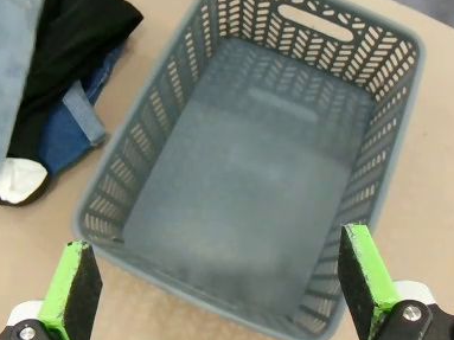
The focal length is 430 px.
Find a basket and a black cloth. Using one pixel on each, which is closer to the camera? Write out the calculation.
Basket: pixel (257, 141), depth: about 47.2 cm
Black cloth: pixel (87, 20), depth: about 42.4 cm
Compare the depths: 42.4 < 47.2
Closer: black cloth
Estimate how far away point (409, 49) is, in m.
0.396
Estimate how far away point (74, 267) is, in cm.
11.1
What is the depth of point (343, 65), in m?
0.477
